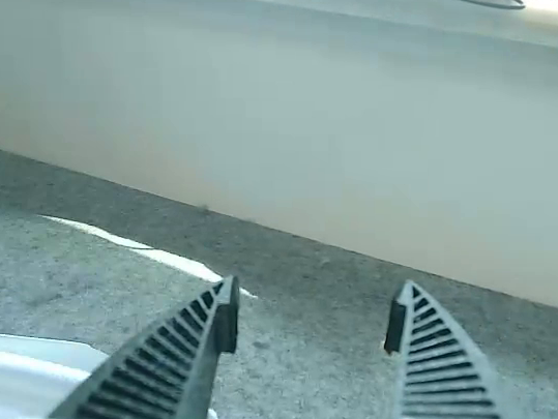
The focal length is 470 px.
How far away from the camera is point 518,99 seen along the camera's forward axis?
16.36 inches

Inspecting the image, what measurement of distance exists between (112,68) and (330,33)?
0.25 m

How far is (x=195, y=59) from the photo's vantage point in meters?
0.49

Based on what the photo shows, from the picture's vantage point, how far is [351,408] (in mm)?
334

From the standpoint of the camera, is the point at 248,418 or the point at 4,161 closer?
the point at 248,418

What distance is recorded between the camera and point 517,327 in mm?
444

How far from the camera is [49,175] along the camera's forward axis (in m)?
0.61

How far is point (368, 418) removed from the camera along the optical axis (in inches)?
12.94

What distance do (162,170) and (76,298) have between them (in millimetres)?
206

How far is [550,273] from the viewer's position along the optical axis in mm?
476

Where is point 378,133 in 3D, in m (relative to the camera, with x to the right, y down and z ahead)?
(0.100, -0.076, 0.467)

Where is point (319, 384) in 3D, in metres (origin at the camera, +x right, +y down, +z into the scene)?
(0.030, 0.130, 0.351)

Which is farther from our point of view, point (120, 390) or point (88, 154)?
point (88, 154)

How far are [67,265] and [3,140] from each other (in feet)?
0.94

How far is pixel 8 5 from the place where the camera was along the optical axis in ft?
1.73

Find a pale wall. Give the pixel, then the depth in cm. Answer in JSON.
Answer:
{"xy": [345, 108], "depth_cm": 46.5}

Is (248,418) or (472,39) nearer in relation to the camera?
(248,418)

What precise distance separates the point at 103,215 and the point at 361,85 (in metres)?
0.32
